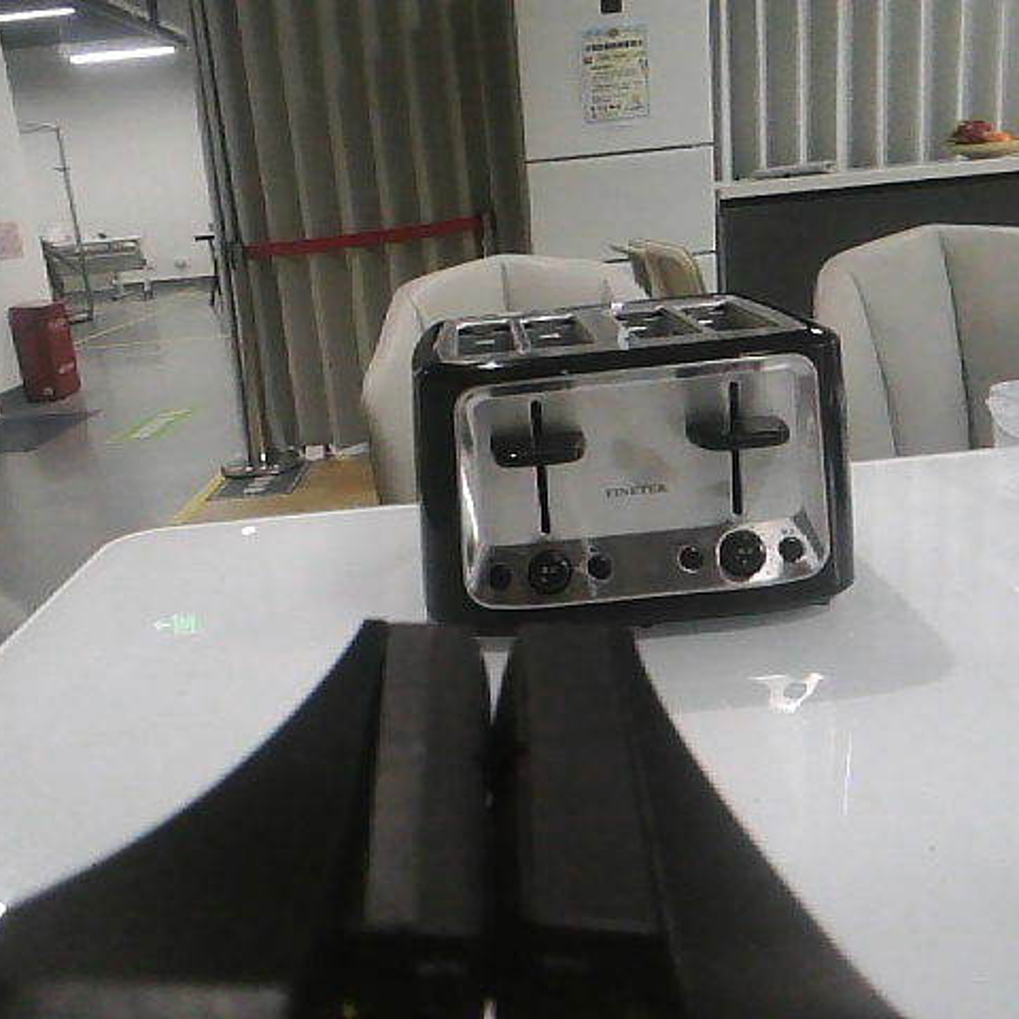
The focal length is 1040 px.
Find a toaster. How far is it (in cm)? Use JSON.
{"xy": [631, 461], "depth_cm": 59.3}
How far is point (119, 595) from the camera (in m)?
0.762
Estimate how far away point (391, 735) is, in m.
0.095
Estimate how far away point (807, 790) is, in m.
0.450
